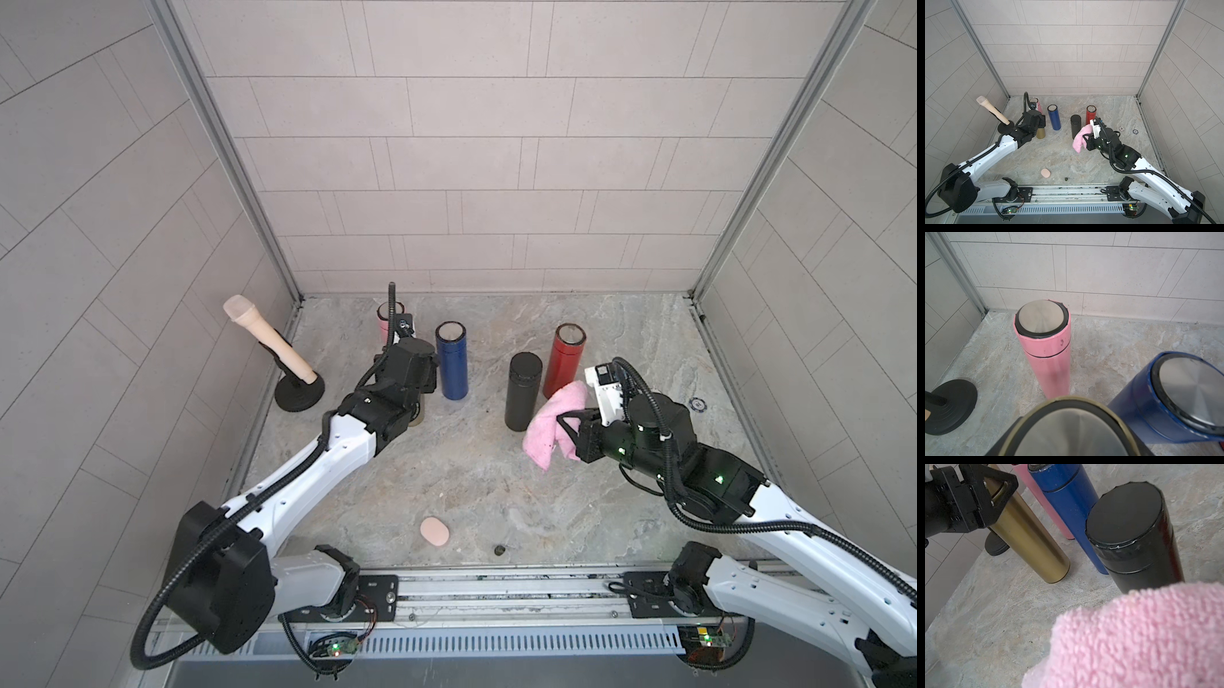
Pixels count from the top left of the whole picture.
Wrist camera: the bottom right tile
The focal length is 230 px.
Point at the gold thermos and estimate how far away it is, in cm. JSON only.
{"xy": [1029, 536], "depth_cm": 37.7}
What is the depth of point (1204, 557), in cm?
37.8
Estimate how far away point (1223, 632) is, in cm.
5.3
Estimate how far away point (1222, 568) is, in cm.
35.5
